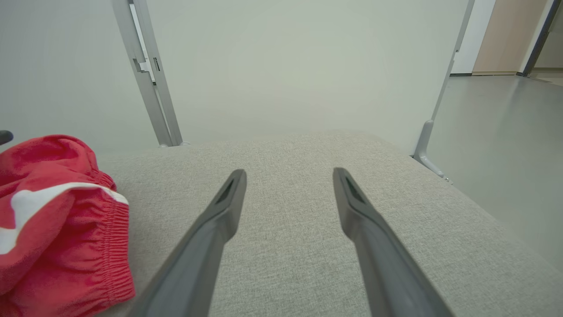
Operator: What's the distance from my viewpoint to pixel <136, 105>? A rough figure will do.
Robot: 64 cm
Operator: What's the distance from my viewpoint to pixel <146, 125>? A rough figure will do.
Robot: 68 cm
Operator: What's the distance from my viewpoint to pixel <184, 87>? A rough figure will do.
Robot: 65 cm
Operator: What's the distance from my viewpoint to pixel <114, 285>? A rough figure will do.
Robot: 16 cm
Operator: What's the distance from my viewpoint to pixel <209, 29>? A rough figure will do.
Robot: 59 cm
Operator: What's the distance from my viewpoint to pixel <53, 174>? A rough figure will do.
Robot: 17 cm
